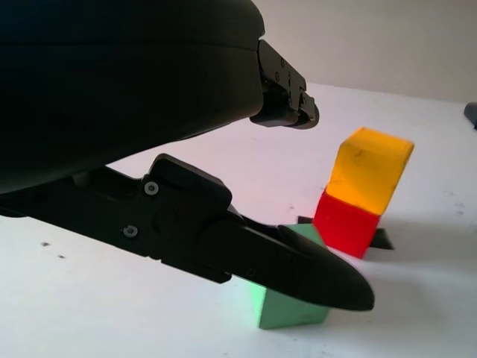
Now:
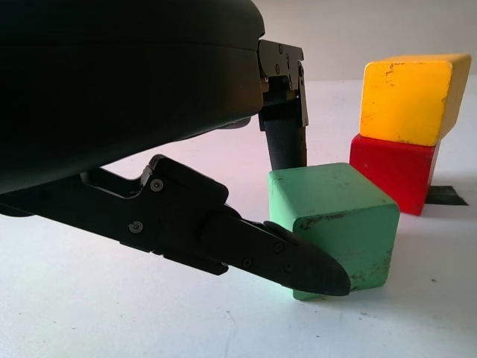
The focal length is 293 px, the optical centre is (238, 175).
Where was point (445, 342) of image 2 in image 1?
out of view
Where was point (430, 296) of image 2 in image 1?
[365, 334]
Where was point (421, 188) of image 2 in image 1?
[366, 241]
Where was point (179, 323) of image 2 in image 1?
out of view
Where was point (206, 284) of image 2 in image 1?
[200, 323]
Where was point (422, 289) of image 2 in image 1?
[360, 328]
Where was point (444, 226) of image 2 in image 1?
[378, 269]
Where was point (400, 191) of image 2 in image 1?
[351, 240]
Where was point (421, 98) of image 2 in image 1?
[378, 180]
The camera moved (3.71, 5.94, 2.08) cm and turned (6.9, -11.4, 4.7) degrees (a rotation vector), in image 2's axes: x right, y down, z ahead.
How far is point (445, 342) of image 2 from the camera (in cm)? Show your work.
Same point in image 1: out of view, so can't triangulate
Depth ≈ 11.3 cm
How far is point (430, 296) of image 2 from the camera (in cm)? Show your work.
Same point in image 1: (365, 334)
Lens distortion: small
Without the rotation = (365, 334) rotated by (-6.9, 11.4, -4.7) degrees = (475, 392)
Shift in y = 392 - 296 = 96 px
Pixels from centre = 392 - 175 = 217 px
Depth = (focal length · move down - pixels from centre · move ahead) / shift = (293 · 5.94 - 217 · 2.08) / 96 = (1740.42 - 451.36) / 96 = 1289.06 / 96 = 13.4 cm
